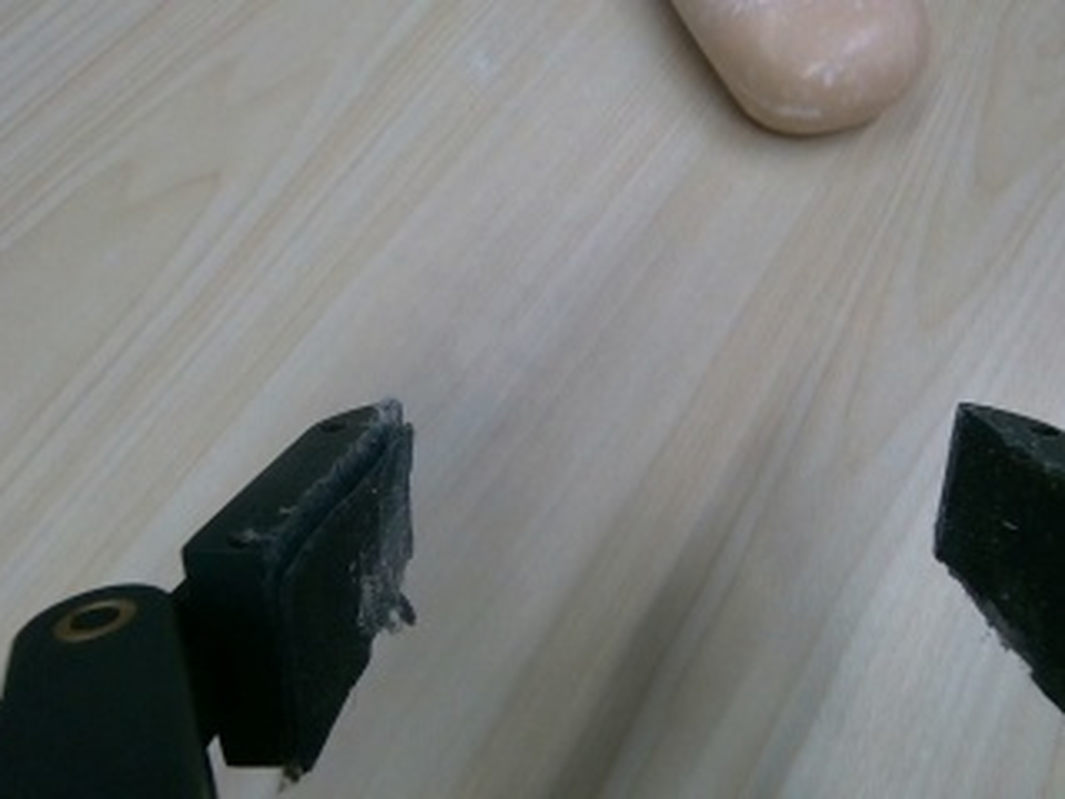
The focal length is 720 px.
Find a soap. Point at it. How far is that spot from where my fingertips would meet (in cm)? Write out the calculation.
Where the fingertips would meet: at (678, 441), depth: about 11.2 cm
Soap: at (807, 58), depth: about 16.5 cm
Forward = object depth - fingertip depth = 16.5 - 11.2 = 5.3 cm
Right of the fingertips: about 3.5 cm
Down from the fingertips: about -8.5 cm
Distance = sqrt(forward^2 + right^2 + down^2) = sqrt(5.3^2 + 3.5^2 + (-8.5)^2) = 10.6 cm
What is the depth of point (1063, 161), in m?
0.185
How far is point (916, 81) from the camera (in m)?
0.194
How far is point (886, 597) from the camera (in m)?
0.145
